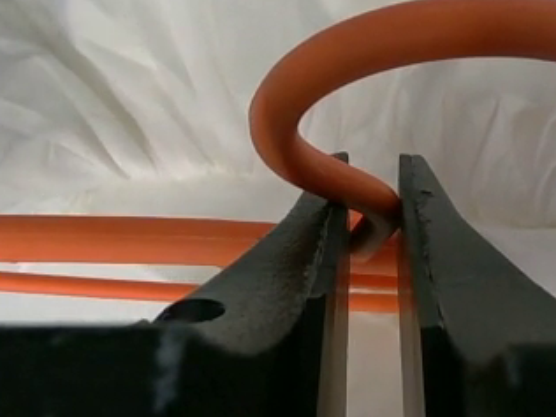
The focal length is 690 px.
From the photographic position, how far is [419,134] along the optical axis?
0.293 m

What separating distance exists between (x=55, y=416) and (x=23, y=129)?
32.0cm

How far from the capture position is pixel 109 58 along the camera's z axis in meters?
0.322

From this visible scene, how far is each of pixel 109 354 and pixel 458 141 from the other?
264 millimetres

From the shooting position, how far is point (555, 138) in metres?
0.273

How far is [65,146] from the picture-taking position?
0.338 m

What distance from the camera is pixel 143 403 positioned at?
0.138ft

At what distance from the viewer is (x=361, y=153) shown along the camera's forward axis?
29.6 cm

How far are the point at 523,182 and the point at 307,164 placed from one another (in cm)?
19.4

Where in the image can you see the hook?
[475, 25]

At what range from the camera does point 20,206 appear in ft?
1.160

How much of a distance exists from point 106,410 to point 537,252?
26.3 centimetres

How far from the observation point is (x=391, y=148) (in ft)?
0.970

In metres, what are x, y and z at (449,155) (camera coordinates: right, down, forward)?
(0.074, -0.023, 0.291)

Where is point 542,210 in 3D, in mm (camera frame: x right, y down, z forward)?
(112, 1, 279)
